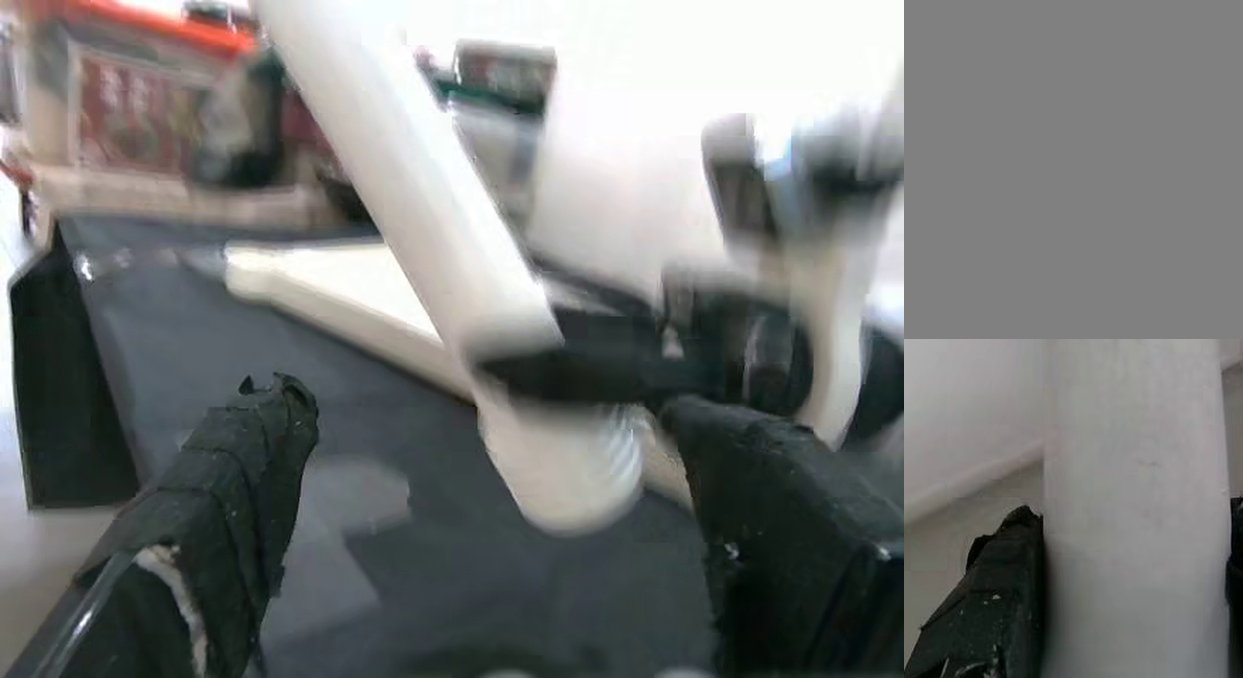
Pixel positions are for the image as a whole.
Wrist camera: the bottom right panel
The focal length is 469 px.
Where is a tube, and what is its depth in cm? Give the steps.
Position in the image: (1133, 491)
Opposite edges: (1045, 479), (1227, 479)
Span in the image = 1227 - 1045 = 182 px
Physical span ≈ 3.2 cm
Distance = focal length · physical span / span in the image = 469 · 3.2 / 182 = 8.2 cm
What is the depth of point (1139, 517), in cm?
7.5
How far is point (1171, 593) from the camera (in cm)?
7.6
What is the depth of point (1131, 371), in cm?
7.5
